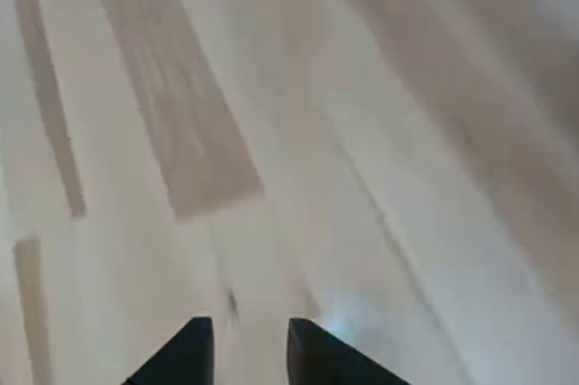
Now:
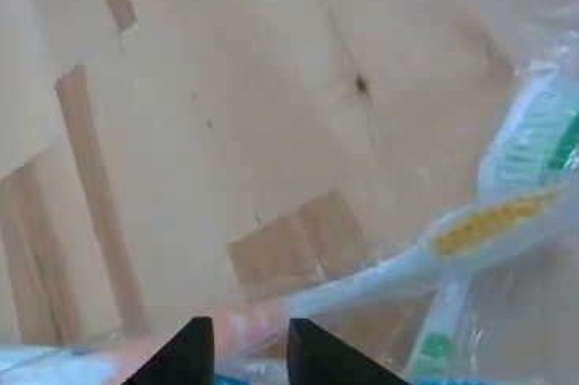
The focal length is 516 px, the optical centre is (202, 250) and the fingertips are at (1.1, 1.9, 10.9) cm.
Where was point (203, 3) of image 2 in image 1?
[137, 218]
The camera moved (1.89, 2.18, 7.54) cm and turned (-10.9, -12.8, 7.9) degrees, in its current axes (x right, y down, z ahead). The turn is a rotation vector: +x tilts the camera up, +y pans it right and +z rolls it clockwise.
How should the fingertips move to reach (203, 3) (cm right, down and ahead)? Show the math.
Same point in image 1: (137, 218)
Lens distortion: small
Without the rotation = (137, 218) rotated by (10.9, 12.8, -7.9) degrees = (242, 119)
Parallax in y = 119 - 3 = 116 px
Pixels from centre = 119 - 250 = -131 px
Depth = (focal length × move down - pixels from centre × move ahead) / parallax = (516 × 2.18 - (-131) × 7.54) / 116 = (1124.88 - (-987.74)) / 116 = 2112.62 / 116 = 18.2 cm
Right of the camera = (x - centre x) × depth / focal length = (203 - 202) × 18.2 / 516 = 0.0 cm
Down from the camera = (y - centre y) × depth / focal length = (3 - 250) × 18.2 / 516 = -8.7 cm
From the fingertips = (right, down, depth) - fingertips = (0.0, -8.7, 18.2) - (1.1, 1.9, 10.9) = (-1.1, -10.6, 7.3) cm
Between the fingers? no
